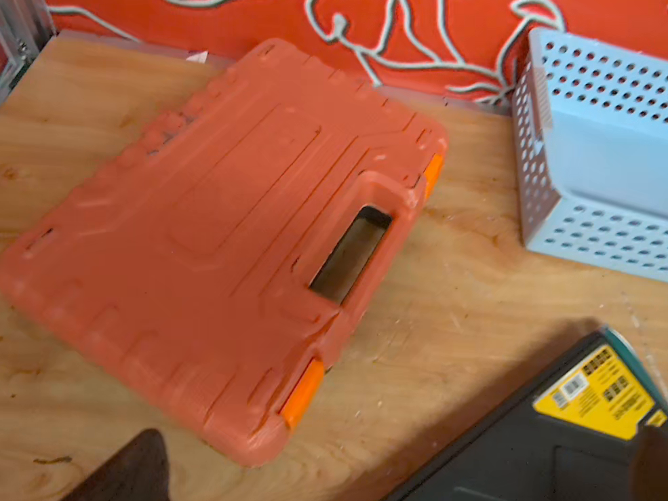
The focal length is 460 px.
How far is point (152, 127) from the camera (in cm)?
31.5
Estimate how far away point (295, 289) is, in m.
0.271
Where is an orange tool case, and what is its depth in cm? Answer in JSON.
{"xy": [173, 270], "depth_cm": 26.2}
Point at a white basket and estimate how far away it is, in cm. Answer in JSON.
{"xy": [656, 149], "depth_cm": 50.5}
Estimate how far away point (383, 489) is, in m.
0.273
